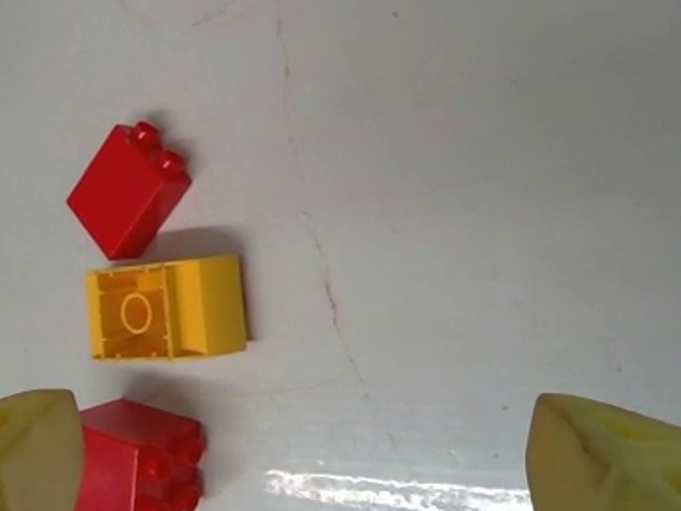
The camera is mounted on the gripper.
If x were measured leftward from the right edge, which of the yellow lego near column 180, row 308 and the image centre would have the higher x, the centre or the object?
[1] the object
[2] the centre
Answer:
1
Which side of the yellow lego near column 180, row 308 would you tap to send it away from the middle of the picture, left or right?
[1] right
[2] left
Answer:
1
